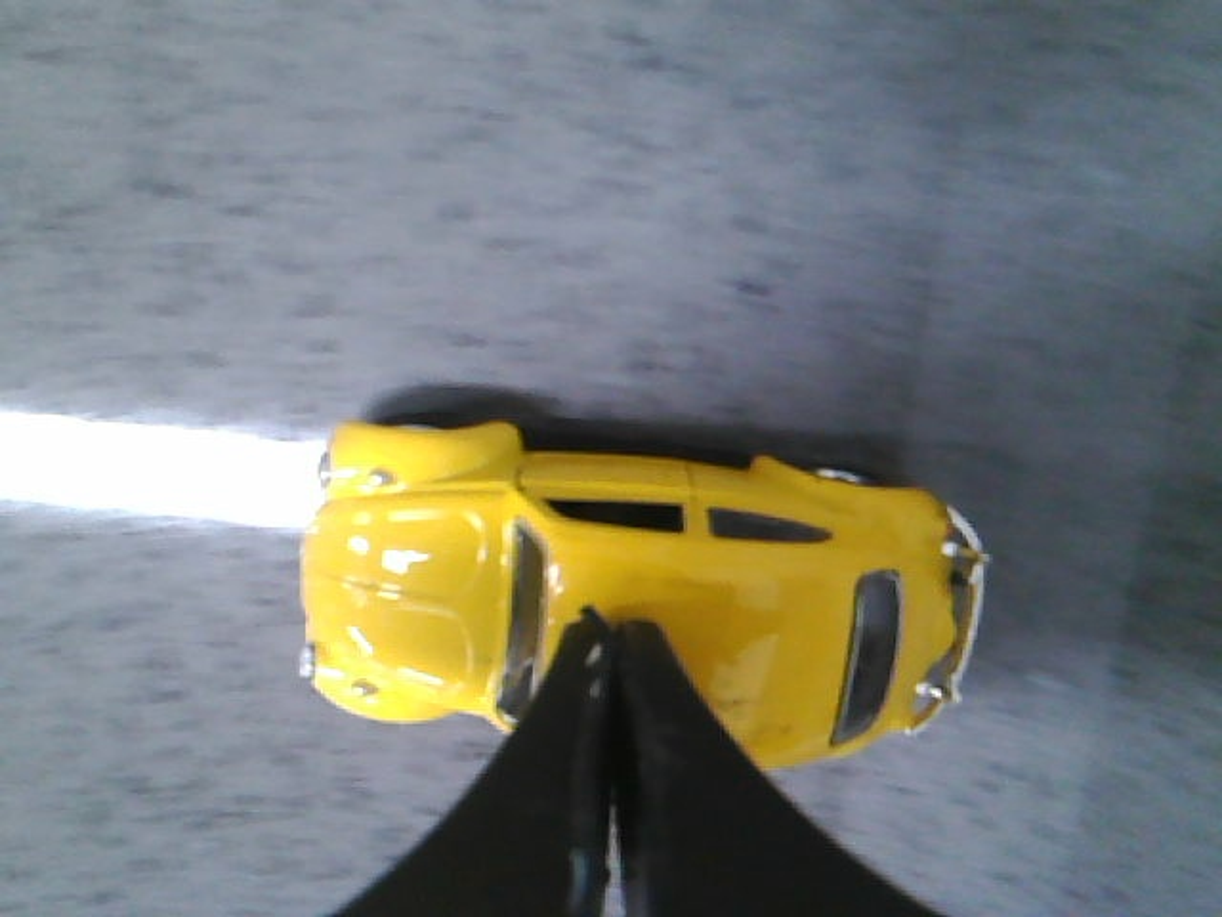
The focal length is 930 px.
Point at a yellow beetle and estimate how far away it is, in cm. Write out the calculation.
Pixel: (812, 597)
Edge pixels: (303, 554), (972, 634)
Size in pixels = sqrt((972 - 303)**2 + (634 - 554)**2) = 674 px
Real size ~ 10.2 cm
Distance = focal length * real size / size in pixels = 930 * 10.2 / 674 = 14.1 cm
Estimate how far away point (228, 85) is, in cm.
14.9
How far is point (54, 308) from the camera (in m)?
0.155
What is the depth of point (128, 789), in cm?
16.9
